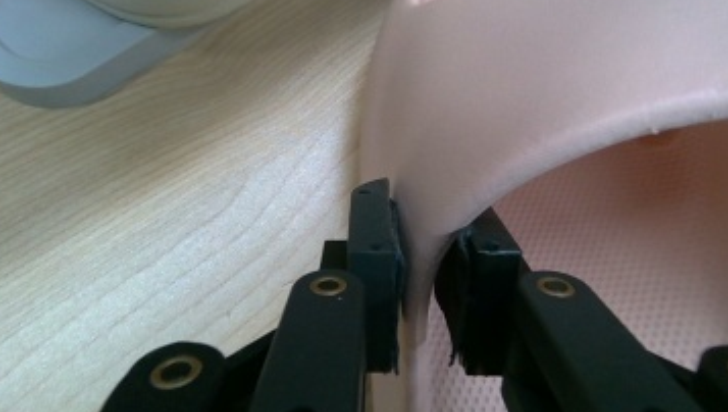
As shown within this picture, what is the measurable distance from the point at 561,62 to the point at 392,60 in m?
0.057

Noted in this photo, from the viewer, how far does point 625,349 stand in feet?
0.191

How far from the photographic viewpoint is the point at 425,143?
9.6 cm

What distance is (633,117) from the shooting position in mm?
69

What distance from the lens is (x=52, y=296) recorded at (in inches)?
4.93

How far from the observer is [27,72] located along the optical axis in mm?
132

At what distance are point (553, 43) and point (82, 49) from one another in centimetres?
13.7

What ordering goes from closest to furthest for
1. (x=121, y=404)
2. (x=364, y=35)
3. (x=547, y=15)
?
(x=121, y=404) < (x=547, y=15) < (x=364, y=35)

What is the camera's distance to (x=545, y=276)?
0.246ft

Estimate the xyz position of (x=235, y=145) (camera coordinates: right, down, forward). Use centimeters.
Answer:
(-4.3, -2.0, 15.0)

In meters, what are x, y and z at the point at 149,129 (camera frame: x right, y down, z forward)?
(-0.071, -0.025, 0.146)

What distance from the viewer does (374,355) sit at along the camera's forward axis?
0.268 ft

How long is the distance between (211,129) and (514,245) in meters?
0.111

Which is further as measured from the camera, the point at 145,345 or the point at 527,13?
the point at 145,345

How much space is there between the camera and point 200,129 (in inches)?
5.88

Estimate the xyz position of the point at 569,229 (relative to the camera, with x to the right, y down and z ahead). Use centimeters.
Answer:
(7.7, 0.9, 16.4)

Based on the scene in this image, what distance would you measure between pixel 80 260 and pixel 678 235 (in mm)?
199

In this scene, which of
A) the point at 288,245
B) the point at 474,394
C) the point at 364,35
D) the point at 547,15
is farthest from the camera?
the point at 364,35

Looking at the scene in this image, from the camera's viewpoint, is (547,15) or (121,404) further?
(547,15)

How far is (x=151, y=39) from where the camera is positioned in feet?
0.476

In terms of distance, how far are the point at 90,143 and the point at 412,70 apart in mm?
105

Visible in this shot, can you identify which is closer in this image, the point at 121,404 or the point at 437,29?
the point at 121,404

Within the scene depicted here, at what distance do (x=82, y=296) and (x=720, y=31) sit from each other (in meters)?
0.160
